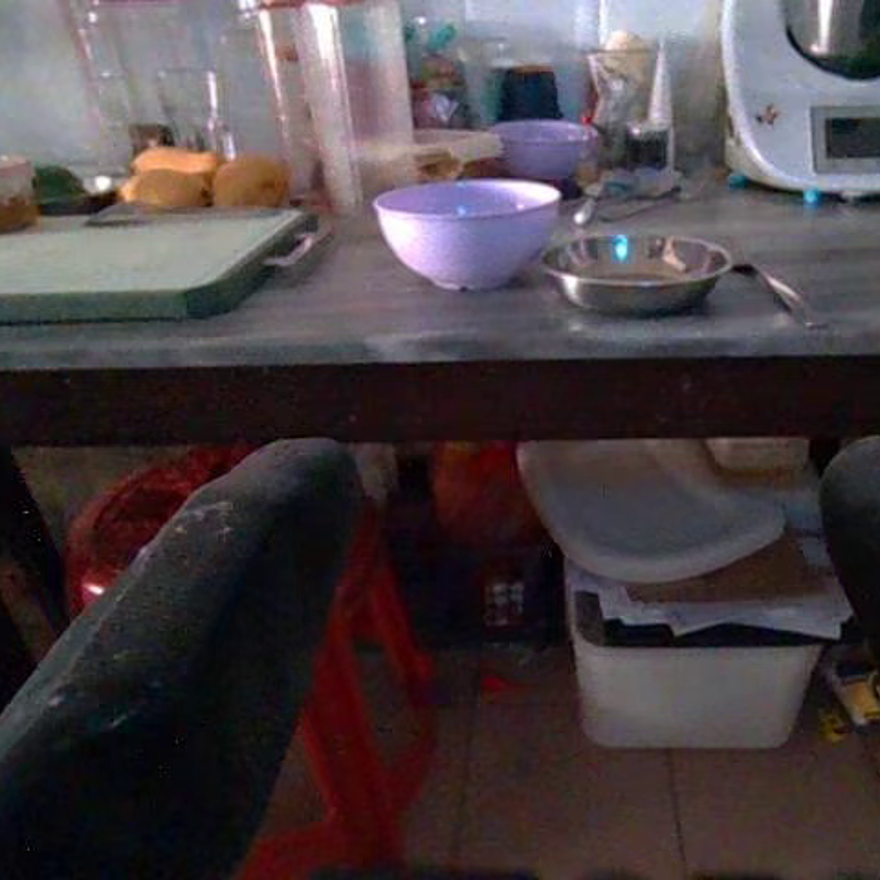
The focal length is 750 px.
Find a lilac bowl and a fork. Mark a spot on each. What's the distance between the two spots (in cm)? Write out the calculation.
Lilac bowl: at (468, 228), depth ≈ 49.8 cm
Fork: at (780, 290), depth ≈ 52.2 cm
Offset in the image plane ≈ 22.0 cm
Depth offset = 52.2 − 49.8 = 2.4 cm
Distance = √(offset in the image plane² + depth offset²) = √(22.0² + 2.4²) = 22.1 cm
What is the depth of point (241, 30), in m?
0.78
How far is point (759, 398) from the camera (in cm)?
48.2
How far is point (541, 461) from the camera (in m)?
1.09
